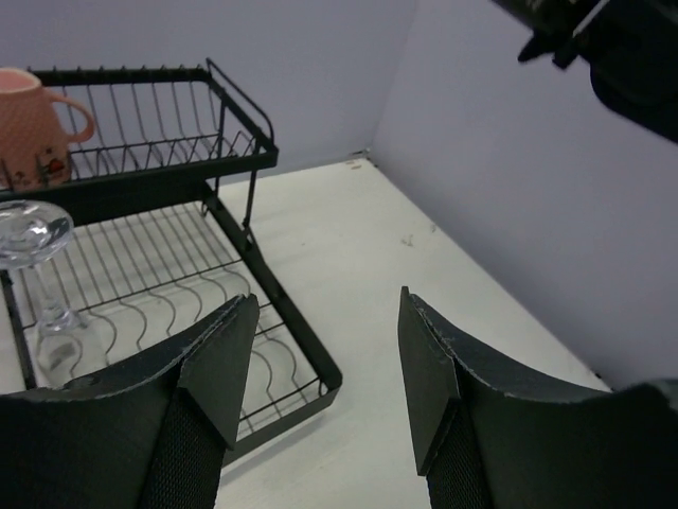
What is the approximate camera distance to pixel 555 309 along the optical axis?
73.3 cm

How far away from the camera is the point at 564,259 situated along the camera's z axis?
0.70 m

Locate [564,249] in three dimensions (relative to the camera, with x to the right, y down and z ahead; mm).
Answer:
(370, -13, 694)

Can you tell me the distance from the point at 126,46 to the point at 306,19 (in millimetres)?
284

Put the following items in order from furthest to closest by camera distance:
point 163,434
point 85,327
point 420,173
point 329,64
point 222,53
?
1. point 420,173
2. point 329,64
3. point 222,53
4. point 85,327
5. point 163,434

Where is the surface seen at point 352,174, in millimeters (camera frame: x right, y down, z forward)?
(14, -179, 892)

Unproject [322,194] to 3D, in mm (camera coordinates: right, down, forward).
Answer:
(-45, -124, 815)

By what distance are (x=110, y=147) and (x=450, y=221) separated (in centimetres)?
62.9

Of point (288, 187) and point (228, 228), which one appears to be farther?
point (288, 187)

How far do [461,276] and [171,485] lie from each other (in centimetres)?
71.2

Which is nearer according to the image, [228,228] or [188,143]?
[228,228]

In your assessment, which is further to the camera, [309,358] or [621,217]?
[621,217]

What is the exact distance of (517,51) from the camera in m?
0.67

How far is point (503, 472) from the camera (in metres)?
0.06

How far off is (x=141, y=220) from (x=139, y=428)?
0.65 metres

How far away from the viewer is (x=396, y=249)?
75.5 cm

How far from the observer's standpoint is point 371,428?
50.7 centimetres

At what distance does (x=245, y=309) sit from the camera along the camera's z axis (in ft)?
0.43

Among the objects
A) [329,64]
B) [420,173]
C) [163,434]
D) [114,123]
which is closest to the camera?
[163,434]

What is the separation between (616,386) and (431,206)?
18.64 inches

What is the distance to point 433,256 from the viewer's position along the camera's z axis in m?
0.77

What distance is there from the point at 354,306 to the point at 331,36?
0.47 metres

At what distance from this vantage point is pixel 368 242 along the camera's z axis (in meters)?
0.75
